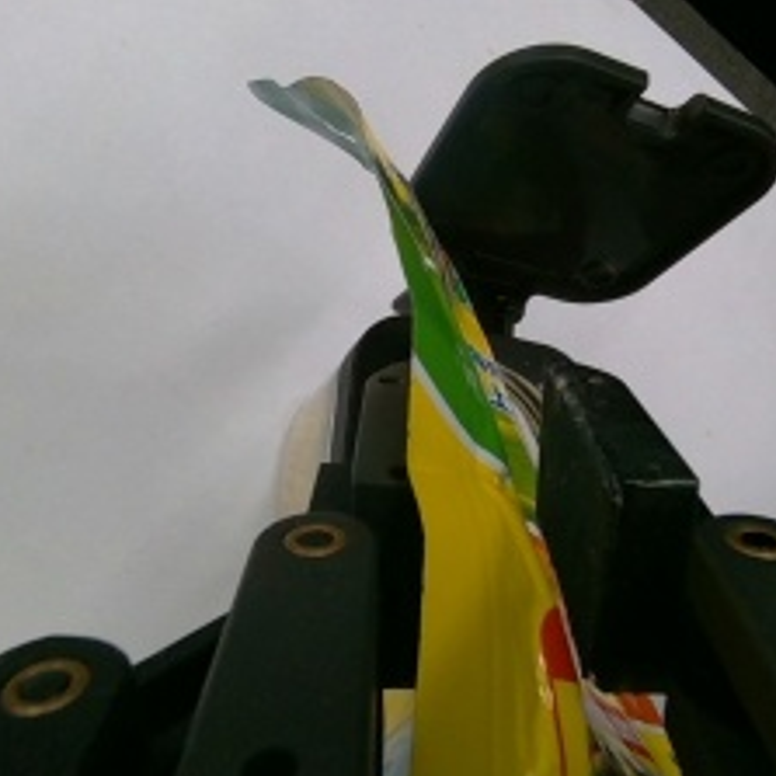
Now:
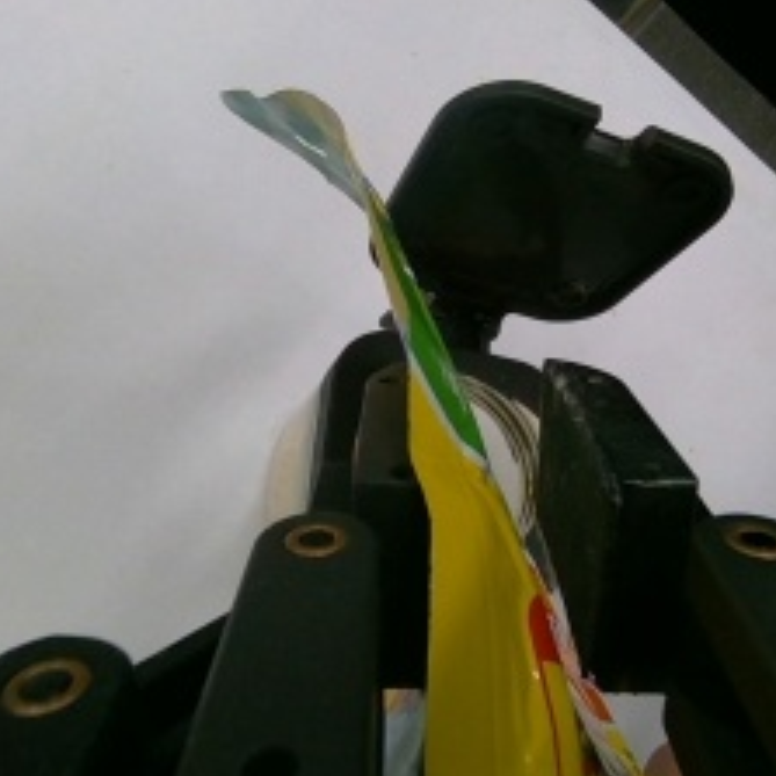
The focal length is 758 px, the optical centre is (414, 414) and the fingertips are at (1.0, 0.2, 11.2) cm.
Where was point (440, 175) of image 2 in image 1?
[469, 149]
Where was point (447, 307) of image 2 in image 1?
[470, 289]
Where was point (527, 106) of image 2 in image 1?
[570, 72]
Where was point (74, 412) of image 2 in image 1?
[77, 403]
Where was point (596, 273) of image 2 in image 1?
[627, 251]
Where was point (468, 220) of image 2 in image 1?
[495, 197]
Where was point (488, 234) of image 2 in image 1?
[515, 212]
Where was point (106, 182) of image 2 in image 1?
[105, 161]
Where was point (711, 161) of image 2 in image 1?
[760, 131]
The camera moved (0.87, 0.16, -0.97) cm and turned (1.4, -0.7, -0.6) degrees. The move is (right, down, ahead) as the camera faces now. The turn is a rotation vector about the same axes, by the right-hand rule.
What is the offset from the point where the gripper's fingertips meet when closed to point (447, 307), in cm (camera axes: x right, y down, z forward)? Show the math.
In image 1: (470, 289)
Lens distortion: small
Corrected for the turn = (470, 289) rotated by (-1.4, 0.7, 0.6) degrees = (480, 308)
Parallax in x = 480 - 447 = 33 px
Pixels from centre = 480 - 414 = 66 px
Depth = (focal length * move right - pixels from centre * move ahead) / parallax = (758 * 0.87 - 66 * (-0.97)) / 33 = (659.46 - (-64.02)) / 33 = 723.48 / 33 = 21.9 cm
Right of the camera = (x - centre x) * depth / focal length = (447 - 414) * 21.9 / 758 = 1.0 cm
Down from the camera = (y - centre y) * depth / focal length = (307 - 414) * 21.9 / 758 = -3.1 cm
Offset = (right, down, depth) - fingertips = (1.0, -3.1, 21.9) - (1.0, 0.2, 11.2) = (0.0, -3.3, 10.7) cm
Is that point where the fingertips would close? no
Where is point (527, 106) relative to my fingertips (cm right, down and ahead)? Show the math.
In image 1: (570, 72)
Lens distortion: small
Corrected for the turn = (570, 72) rotated by (-1.4, 0.7, 0.6) degrees = (581, 95)
Parallax in x = 581 - 527 = 54 px
Pixels from centre = 581 - 414 = 167 px
Depth = (focal length * move right - pixels from centre * move ahead) / parallax = (758 * 0.87 - 167 * (-0.97)) / 54 = (659.46 - (-161.99)) / 54 = 821.45 / 54 = 15.2 cm
Right of the camera = (x - centre x) * depth / focal length = (527 - 414) * 15.2 / 758 = 2.3 cm
Down from the camera = (y - centre y) * depth / focal length = (106 - 414) * 15.2 / 758 = -6.2 cm
Offset = (right, down, depth) - fingertips = (2.3, -6.2, 15.2) - (1.0, 0.2, 11.2) = (1.3, -6.4, 4.0) cm
Is that point where the fingertips would close? no
